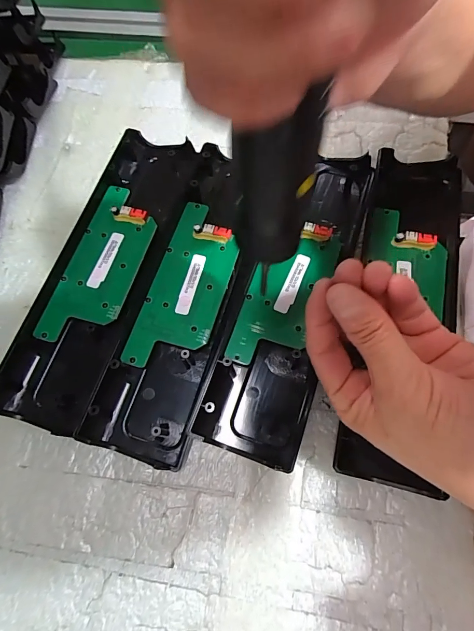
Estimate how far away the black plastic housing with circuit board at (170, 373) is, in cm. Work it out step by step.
Opposite edges: (225, 157), (98, 446)
Real size ~ 23.4 cm
Size in pixels = sqrt((225 - 98)**2 + (446 - 157)**2) = 316 px
Focal length ~ 350 px
Depth = focal length * real size / size in pixels = 350 * 23.4 / 316 = 25.9 cm
